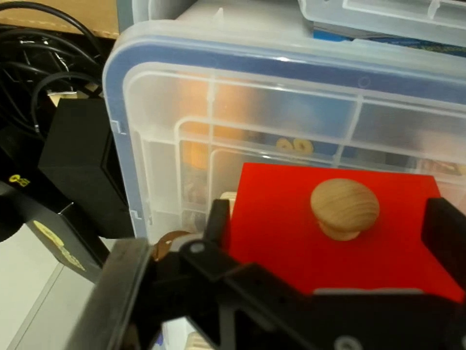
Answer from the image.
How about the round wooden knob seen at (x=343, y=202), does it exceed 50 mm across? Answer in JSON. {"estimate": false}
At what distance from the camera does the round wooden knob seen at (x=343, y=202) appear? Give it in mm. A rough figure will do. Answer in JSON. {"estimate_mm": 168}
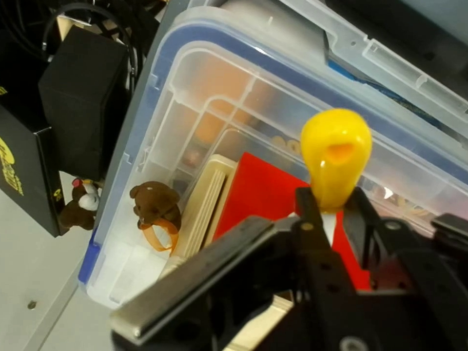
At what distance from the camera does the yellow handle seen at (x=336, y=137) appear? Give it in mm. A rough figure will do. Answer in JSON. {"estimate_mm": 142}
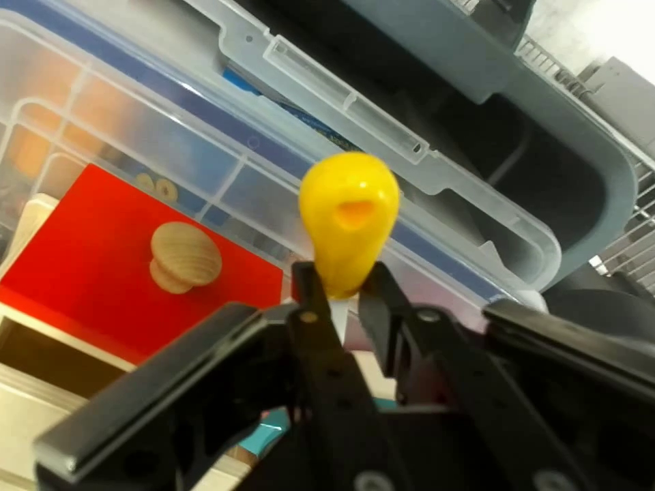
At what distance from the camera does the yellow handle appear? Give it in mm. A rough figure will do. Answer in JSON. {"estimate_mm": 139}
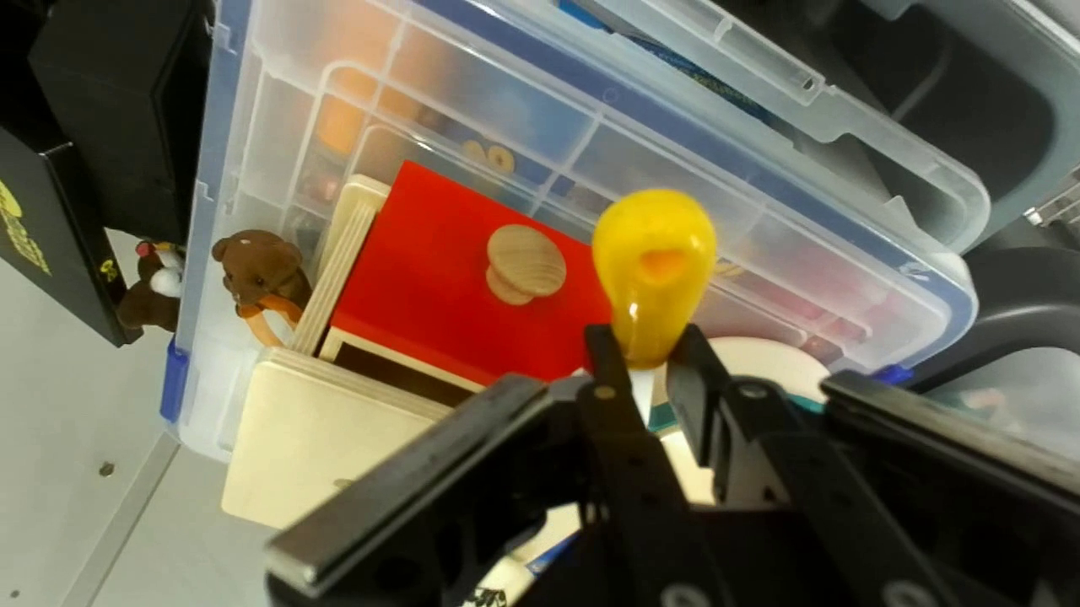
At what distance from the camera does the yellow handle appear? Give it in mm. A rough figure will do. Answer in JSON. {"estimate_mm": 142}
